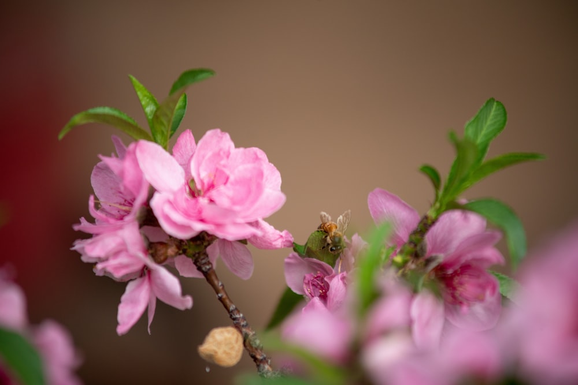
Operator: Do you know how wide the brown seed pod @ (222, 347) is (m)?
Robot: 0.011 m.
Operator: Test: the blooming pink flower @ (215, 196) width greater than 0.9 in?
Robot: Yes.
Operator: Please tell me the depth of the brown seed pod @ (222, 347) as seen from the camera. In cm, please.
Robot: 16.9 cm.
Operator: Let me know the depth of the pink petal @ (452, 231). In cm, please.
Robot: 16.5 cm.
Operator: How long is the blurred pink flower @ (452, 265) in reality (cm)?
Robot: 4.6 cm.
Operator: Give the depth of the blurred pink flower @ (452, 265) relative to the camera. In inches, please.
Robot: 6.4 in.
